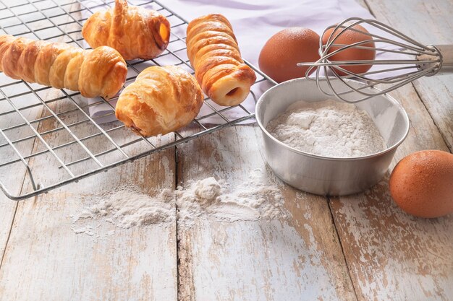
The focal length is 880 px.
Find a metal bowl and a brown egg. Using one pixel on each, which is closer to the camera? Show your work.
Metal bowl: at (321, 165), depth ≈ 64.9 cm
Brown egg: at (289, 53), depth ≈ 78.8 cm
Comparison: 64.9 < 78.8
Closer: metal bowl
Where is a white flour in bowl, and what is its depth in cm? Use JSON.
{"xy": [327, 130], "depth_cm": 69.6}
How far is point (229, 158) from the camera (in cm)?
72.0
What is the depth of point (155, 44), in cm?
80.1
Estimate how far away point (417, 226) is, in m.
0.653
